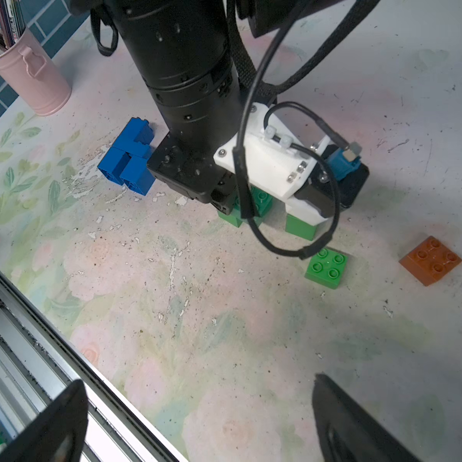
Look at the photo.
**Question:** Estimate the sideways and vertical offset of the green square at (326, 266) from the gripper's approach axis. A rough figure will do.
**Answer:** right 135 mm; down 56 mm

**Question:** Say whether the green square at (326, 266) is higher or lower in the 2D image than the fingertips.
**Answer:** higher

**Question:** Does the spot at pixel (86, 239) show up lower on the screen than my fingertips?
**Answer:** no

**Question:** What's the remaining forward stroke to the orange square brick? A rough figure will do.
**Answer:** 148 mm

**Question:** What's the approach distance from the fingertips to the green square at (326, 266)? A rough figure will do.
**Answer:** 165 mm

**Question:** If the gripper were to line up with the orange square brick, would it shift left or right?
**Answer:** right

